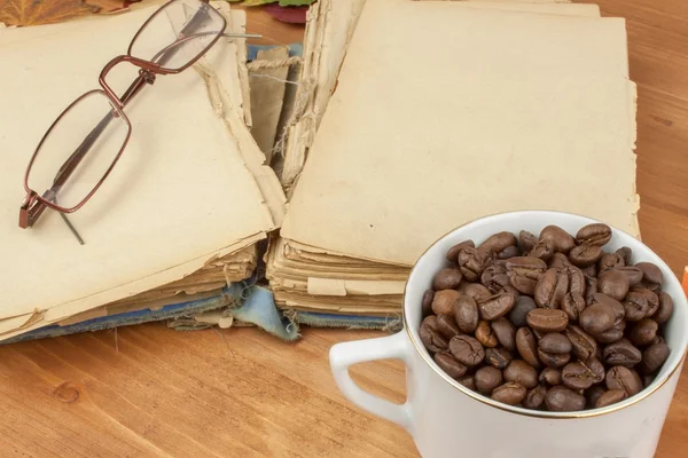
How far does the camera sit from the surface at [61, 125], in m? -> 0.477
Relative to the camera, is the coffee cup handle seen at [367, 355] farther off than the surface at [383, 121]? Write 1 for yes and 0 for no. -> 0
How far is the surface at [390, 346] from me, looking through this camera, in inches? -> 14.5
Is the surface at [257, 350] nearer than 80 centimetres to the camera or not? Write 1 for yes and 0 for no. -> 1
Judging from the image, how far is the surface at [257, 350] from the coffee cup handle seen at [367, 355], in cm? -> 7.7
